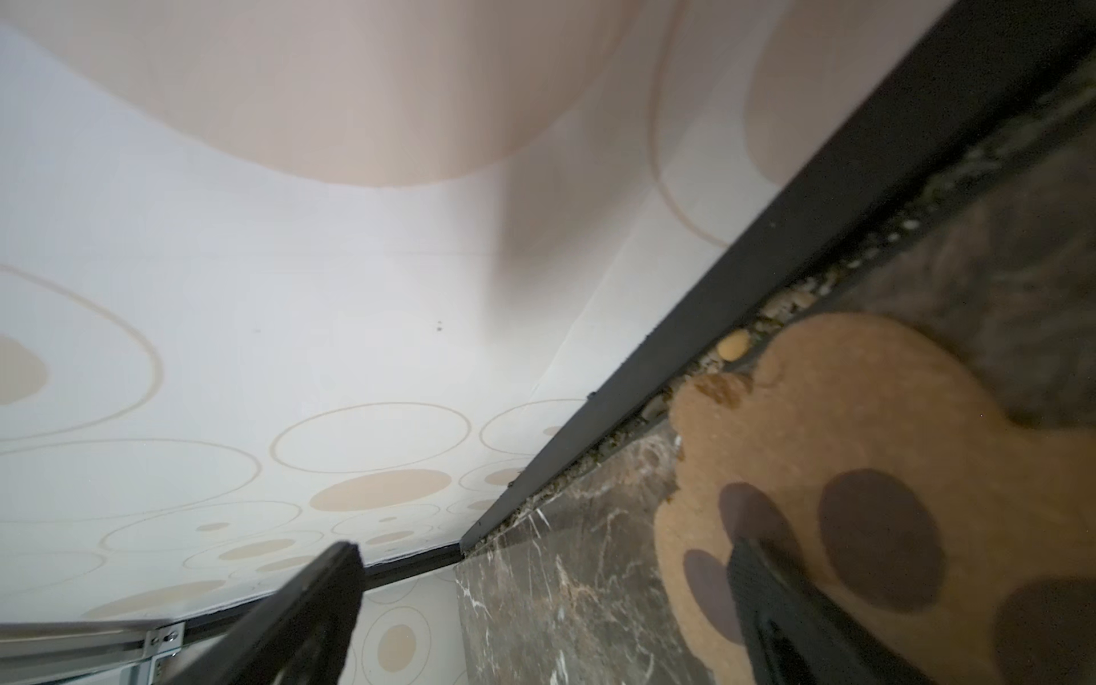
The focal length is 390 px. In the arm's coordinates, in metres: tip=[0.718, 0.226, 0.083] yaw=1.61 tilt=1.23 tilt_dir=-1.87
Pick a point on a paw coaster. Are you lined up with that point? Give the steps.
Paw coaster: pixel (860, 428)
Going straight down, the gripper lands at: (701, 515)
Error right in the picture ~ 0.037 m
Error up in the picture ~ 0.038 m
Picture right, in the arm's axes = (cos(yaw), sin(yaw)) = (cos(1.61), sin(1.61)) = (-0.039, 0.999)
Picture up, in the arm's axes = (-sin(yaw), cos(yaw)) = (-0.999, -0.039)
Move = error right * picture right + error up * picture up = 0.037 * (-0.039, 0.999) + 0.038 * (-0.999, -0.039) = (-0.039, 0.035) m
New position = tip + move = (0.718, 0.226) + (-0.039, 0.035) = (0.679, 0.261) m
Length of the move = sqrt((-0.039)**2 + 0.035**2) = 0.052 m
Lined up (within 0.02 m)? 0.052 >= 0.02, so no
